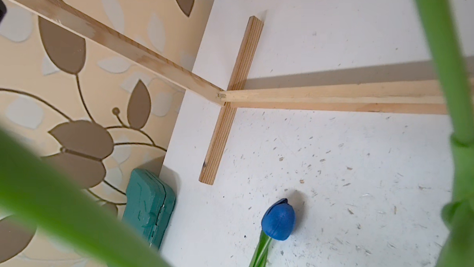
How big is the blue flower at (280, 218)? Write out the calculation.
Actual size ≈ 3.9 cm
Edge pixels: (269, 236), (290, 205)
Size in the image = sqrt((290 - 269)^2 + (236 - 205)^2) = 37 px
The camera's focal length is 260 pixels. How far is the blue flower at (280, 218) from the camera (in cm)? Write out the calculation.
Distance = focal length * actual size / size in the image = 260 * 3.9 / 37 = 27.4 cm
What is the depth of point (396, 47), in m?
0.251
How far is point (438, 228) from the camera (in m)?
0.196
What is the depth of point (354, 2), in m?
0.301
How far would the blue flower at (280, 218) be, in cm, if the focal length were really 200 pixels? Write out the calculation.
Distance = focal length * actual size / size in the image = 200 * 3.9 / 37 = 21.1 cm
